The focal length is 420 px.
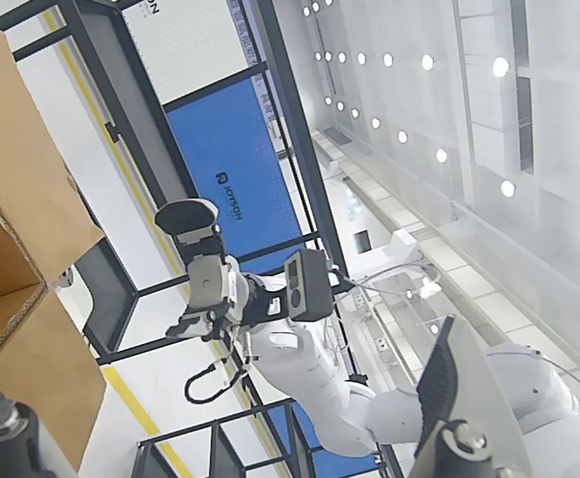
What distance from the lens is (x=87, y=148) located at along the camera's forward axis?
256.5 centimetres

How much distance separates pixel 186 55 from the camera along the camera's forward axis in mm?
2831

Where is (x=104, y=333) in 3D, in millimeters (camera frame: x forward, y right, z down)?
(1110, -522, 261)

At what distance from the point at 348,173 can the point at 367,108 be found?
1.20m

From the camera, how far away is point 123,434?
169.3cm

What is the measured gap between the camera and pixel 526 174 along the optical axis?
17.139 feet

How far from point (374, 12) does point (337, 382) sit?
714.8 cm

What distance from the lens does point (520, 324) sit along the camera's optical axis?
5496 mm

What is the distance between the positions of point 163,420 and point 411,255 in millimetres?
4902

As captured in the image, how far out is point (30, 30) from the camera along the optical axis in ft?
7.34

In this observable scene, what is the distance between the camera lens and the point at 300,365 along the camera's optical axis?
22.42 inches

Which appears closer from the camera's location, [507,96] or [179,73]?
[179,73]

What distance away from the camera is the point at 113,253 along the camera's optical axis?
133.3cm

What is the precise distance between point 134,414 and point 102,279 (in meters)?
0.96

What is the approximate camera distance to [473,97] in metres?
5.59

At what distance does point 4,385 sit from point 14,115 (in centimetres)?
26.4

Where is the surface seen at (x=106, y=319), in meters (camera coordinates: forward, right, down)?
(1.152, -0.534, 0.229)

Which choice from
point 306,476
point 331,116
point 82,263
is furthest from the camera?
point 331,116

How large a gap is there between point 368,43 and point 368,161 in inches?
69.05

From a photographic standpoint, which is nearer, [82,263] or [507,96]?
[82,263]

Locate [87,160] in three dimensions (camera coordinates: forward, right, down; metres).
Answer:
(2.513, -1.235, -0.487)

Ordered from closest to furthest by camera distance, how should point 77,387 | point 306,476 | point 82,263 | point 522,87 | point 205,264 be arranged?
point 77,387
point 205,264
point 82,263
point 306,476
point 522,87

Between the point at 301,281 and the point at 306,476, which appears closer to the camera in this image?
the point at 301,281
